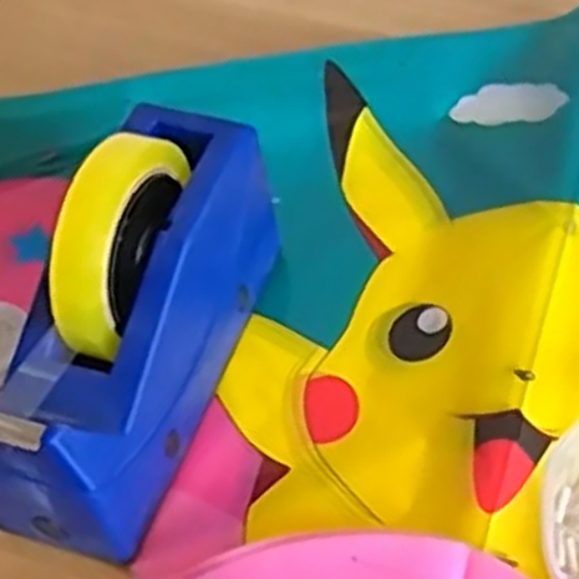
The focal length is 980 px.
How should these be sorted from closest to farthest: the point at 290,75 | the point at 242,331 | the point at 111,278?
the point at 111,278 → the point at 242,331 → the point at 290,75

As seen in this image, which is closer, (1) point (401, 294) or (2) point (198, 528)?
(2) point (198, 528)

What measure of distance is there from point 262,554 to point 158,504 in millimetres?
72

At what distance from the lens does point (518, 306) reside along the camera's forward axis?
50.8 centimetres

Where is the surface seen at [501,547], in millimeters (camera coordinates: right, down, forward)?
(96, 118, 432)

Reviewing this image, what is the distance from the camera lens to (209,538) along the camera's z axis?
1.491 feet

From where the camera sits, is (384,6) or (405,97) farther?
(384,6)

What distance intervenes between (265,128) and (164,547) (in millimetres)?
268

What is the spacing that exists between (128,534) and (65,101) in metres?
0.280

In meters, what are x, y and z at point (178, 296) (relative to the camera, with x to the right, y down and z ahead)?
(-0.049, 0.004, 0.447)

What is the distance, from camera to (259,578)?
0.414 metres

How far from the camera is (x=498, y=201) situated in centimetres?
56.3

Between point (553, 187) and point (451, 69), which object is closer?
point (553, 187)

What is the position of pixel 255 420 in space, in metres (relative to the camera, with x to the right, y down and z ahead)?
(-0.017, 0.066, 0.495)

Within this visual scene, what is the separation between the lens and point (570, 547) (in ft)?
1.382

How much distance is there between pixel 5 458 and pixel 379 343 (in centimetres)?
20.2

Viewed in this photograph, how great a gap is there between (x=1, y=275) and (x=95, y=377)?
16.8 centimetres

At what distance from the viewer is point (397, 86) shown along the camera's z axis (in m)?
0.626

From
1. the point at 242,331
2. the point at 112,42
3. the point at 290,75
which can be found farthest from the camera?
the point at 112,42

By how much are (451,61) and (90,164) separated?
29.5 cm

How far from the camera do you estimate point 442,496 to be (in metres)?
0.451

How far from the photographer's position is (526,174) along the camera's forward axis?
0.570m

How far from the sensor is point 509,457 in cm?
45.0
